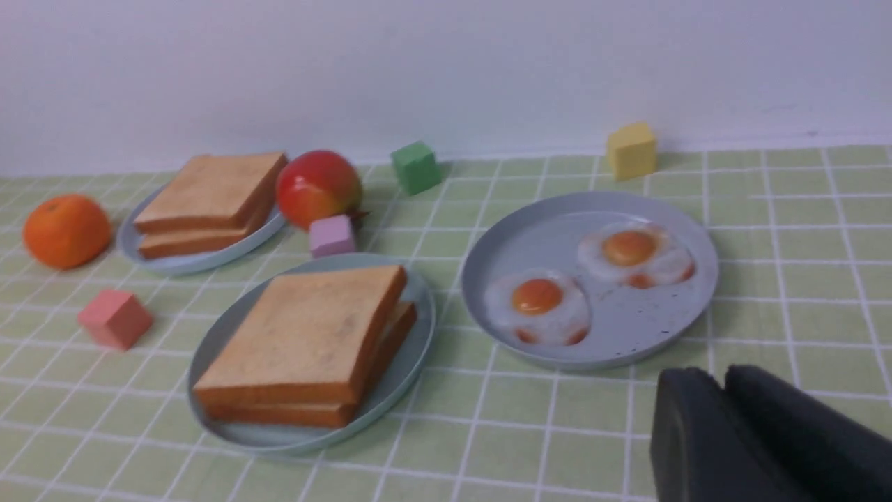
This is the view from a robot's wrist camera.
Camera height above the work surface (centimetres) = 33.8
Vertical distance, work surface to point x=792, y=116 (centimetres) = 2.2
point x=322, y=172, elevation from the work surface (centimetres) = 6.7
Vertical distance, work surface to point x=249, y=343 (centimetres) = 4.5
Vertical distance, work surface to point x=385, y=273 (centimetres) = 5.1
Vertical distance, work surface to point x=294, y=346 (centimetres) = 4.9
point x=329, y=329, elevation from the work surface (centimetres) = 5.0
